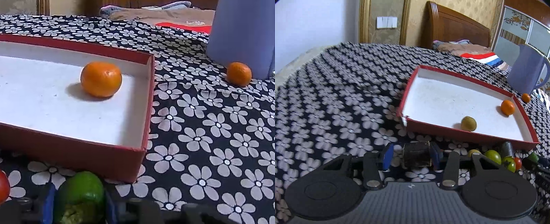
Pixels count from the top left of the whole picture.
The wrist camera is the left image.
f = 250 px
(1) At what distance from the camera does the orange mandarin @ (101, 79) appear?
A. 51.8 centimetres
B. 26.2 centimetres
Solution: B
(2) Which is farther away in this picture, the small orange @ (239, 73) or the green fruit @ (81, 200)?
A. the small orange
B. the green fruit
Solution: A
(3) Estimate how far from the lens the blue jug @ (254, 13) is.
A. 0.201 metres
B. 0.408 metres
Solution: B
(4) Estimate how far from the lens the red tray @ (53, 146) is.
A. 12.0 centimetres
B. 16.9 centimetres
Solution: B
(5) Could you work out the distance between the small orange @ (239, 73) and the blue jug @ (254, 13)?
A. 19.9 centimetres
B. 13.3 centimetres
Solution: B
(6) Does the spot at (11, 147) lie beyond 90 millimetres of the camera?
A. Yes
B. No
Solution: A
